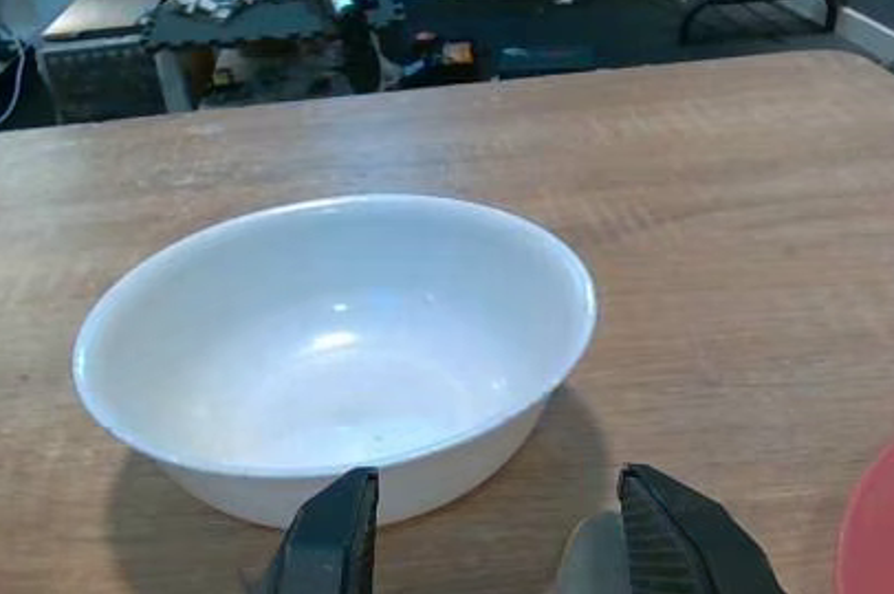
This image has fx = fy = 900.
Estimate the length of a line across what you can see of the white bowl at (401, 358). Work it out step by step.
True span ≈ 14.0 cm
Edge pixels: (71, 365), (582, 355)
Apparent span = √((582 - 71)² + (365 - 355)²) = 511 px
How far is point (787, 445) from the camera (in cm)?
27.7
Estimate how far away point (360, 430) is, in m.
0.293
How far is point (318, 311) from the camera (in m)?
0.330
